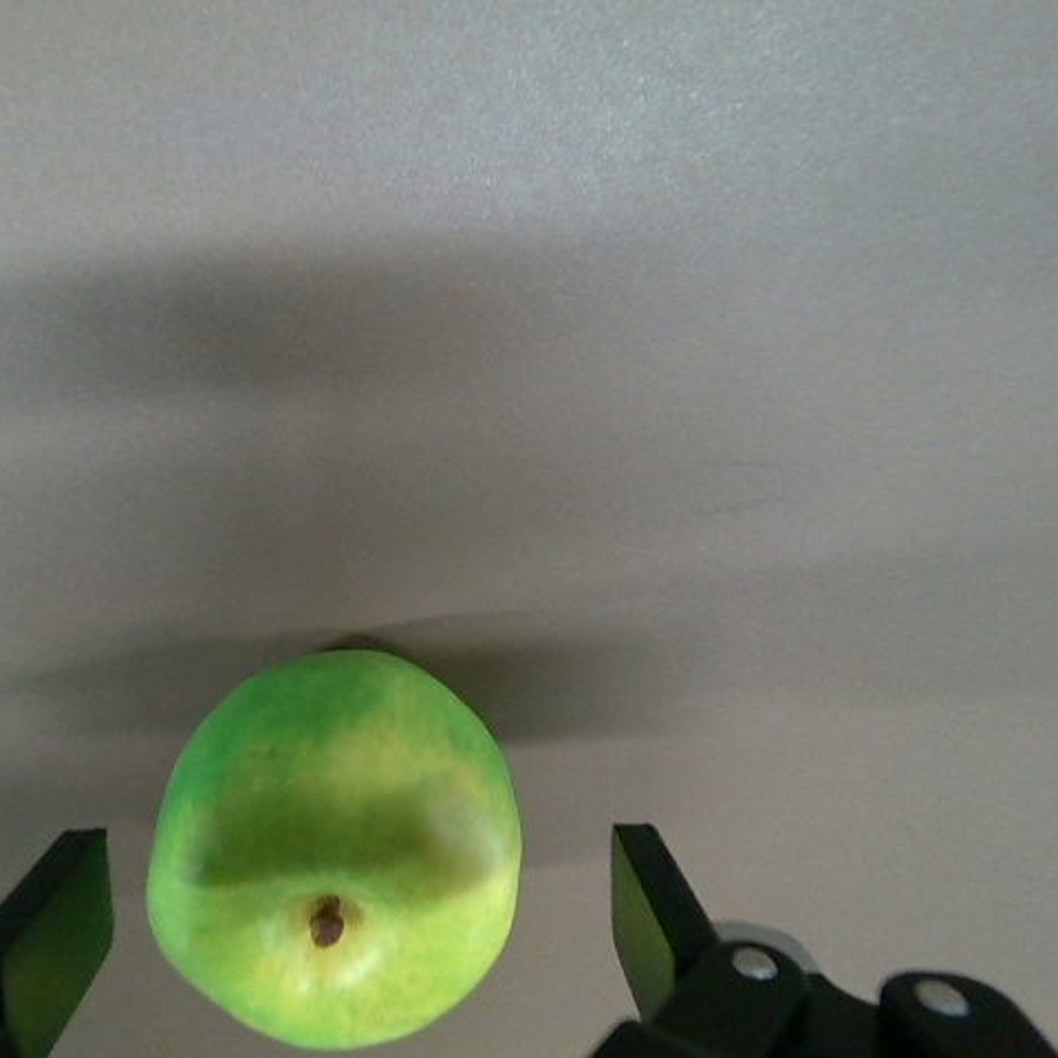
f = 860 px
The apple measures 7.9 cm across.
The apple lies at roughly 16.4 cm from the camera.
